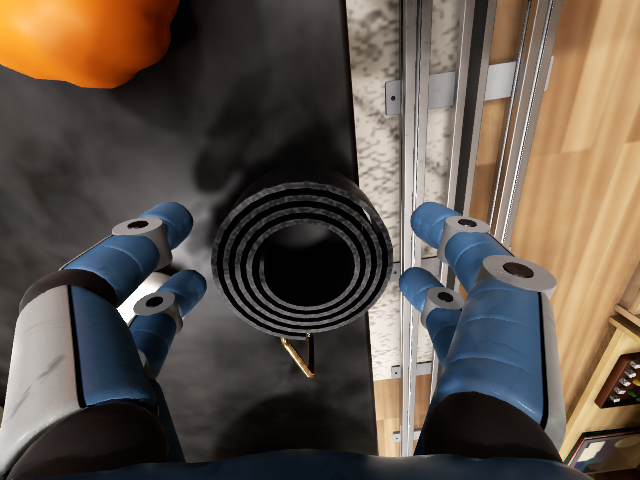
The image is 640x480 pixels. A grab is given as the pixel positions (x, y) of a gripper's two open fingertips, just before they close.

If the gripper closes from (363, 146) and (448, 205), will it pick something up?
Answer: No

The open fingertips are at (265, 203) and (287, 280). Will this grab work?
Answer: No

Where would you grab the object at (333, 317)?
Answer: [[198, 208], [303, 242]]

